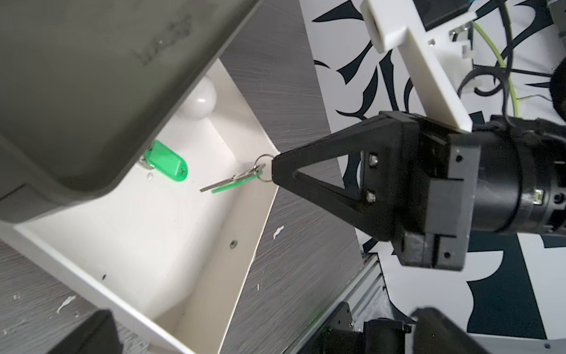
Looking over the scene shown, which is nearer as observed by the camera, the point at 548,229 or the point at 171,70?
the point at 171,70

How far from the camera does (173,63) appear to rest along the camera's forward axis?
0.432 feet

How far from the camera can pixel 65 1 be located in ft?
0.321

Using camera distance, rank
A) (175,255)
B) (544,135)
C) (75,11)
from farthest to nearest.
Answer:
(175,255), (544,135), (75,11)

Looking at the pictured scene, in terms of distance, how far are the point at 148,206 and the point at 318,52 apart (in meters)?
0.693

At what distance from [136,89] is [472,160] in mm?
147

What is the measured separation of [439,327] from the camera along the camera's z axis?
8.8cm

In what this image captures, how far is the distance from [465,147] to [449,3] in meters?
0.070

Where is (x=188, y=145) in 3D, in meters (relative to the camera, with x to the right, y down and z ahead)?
(-0.094, -0.030, 0.300)

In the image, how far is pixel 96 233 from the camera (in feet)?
0.708

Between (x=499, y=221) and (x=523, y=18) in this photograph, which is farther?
(x=523, y=18)

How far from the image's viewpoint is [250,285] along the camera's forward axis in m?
0.446

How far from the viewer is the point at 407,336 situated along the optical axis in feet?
1.544

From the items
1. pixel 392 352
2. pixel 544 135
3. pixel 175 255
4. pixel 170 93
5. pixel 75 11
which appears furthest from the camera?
pixel 392 352

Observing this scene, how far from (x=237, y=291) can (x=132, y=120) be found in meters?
0.187

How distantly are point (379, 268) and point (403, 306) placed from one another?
95 millimetres

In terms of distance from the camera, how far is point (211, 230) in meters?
0.310

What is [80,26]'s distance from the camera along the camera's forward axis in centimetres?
10.1

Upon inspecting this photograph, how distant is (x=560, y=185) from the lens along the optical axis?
17.3 cm

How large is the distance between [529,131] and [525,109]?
546mm

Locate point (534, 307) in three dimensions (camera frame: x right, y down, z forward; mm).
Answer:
(483, 233, 667)

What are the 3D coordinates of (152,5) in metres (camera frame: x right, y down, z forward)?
(-0.058, -0.071, 0.128)

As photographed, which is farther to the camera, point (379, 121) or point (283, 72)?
point (283, 72)
